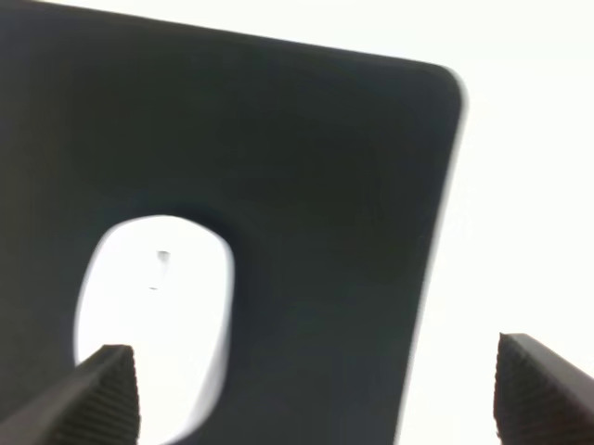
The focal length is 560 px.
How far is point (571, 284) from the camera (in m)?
0.274
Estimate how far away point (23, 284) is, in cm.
27.1
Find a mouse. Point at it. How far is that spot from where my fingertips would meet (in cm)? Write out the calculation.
Where the fingertips would meet: at (310, 364), depth ≈ 12.0 cm
Mouse: at (153, 316), depth ≈ 26.3 cm
Forward = object depth - fingertip depth = 26.3 - 12.0 = 14.3 cm
Right of the fingertips ≈ -7.0 cm
Down from the fingertips ≈ 1.3 cm
Total distance = √(forward² + right² + down²) = √(14.3² + (-7.0)² + 1.3²) = 16.0 cm
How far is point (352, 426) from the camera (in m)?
0.278
